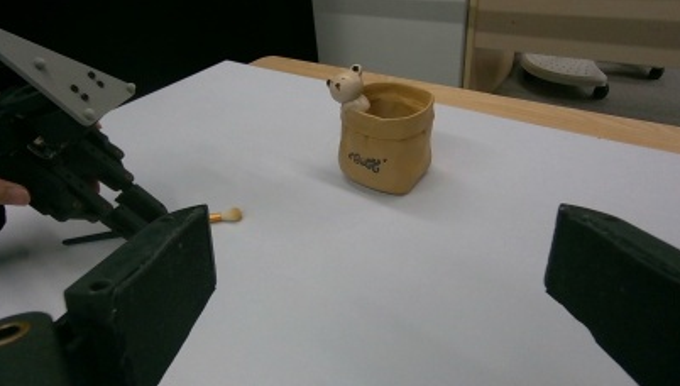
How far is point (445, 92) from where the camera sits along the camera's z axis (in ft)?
1.707

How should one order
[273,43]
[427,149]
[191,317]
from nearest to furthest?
[191,317], [427,149], [273,43]

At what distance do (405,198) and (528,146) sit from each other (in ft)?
0.477

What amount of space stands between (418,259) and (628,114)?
172.2 cm

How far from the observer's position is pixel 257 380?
211 mm

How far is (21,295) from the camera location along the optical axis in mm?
284

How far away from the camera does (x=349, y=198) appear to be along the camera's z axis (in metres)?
0.329

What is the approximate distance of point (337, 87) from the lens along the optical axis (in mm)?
291

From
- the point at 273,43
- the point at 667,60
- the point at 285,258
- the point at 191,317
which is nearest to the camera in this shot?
the point at 191,317

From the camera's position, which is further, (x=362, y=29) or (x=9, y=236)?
(x=362, y=29)

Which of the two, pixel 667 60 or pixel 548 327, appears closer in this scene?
pixel 548 327

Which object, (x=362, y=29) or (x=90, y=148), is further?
(x=362, y=29)

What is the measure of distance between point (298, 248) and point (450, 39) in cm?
141.3

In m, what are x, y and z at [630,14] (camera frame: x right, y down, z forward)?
(0.882, -0.543, 1.100)

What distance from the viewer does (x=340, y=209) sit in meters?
0.320

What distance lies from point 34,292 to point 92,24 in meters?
1.170

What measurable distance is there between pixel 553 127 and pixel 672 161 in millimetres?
118

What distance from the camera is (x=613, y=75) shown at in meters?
1.779

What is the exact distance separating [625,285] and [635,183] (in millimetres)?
300

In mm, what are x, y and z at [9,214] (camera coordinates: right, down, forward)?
(-333, 21, 373)

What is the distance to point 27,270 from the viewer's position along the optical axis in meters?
0.306

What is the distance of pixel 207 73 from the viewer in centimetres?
64.7

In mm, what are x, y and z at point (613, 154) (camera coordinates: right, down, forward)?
(253, -35, 335)
